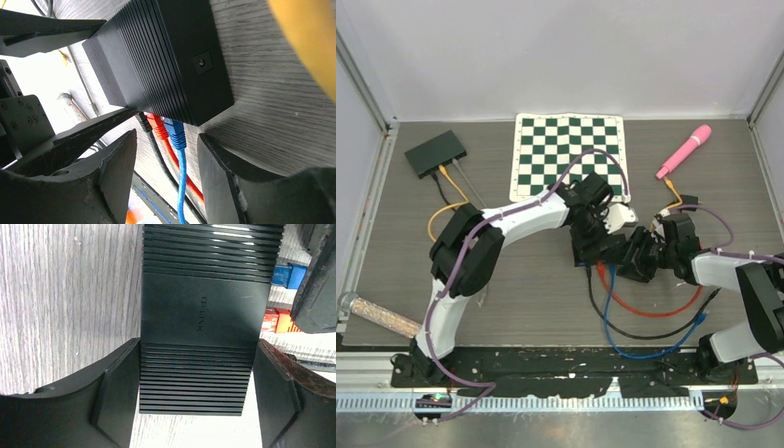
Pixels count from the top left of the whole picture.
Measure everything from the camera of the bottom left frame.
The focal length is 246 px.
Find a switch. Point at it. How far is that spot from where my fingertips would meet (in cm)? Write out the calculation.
Where the fingertips would meet: pixel (194, 342), depth ≈ 14.9 cm
Switch: pixel (200, 306), depth ≈ 12.3 cm
Forward = object depth - fingertip depth = 12.3 - 14.9 = -2.6 cm
Right of the fingertips ≈ 0.3 cm
Down from the fingertips ≈ -2.1 cm
Total distance = sqrt(forward^2 + right^2 + down^2) = sqrt((-2.6)^2 + 0.3^2 + (-2.1)^2) = 3.4 cm
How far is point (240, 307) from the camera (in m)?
0.125
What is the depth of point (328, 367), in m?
0.177
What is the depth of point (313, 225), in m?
0.139
